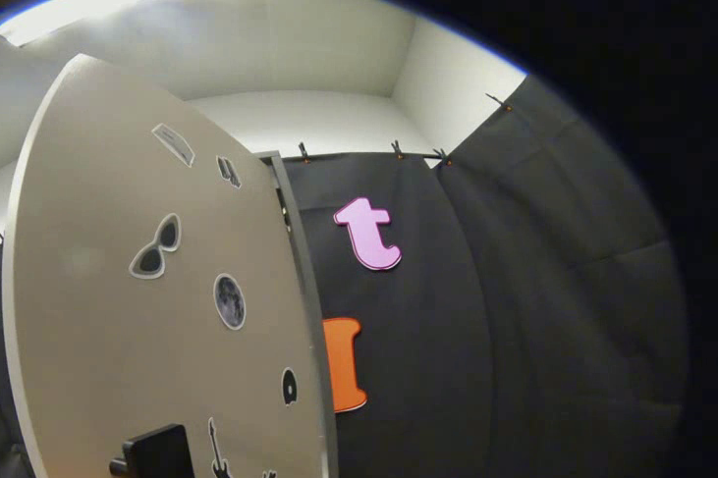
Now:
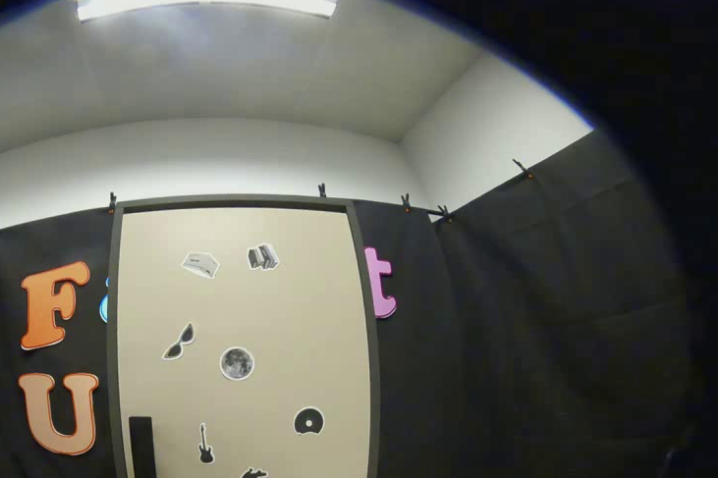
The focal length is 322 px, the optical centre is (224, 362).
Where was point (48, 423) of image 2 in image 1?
hidden
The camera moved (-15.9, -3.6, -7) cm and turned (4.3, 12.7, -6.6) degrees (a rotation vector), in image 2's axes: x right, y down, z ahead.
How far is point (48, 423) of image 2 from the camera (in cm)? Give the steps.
Match in image 1: hidden, so can't triangulate
Depth ≈ 87.7 cm
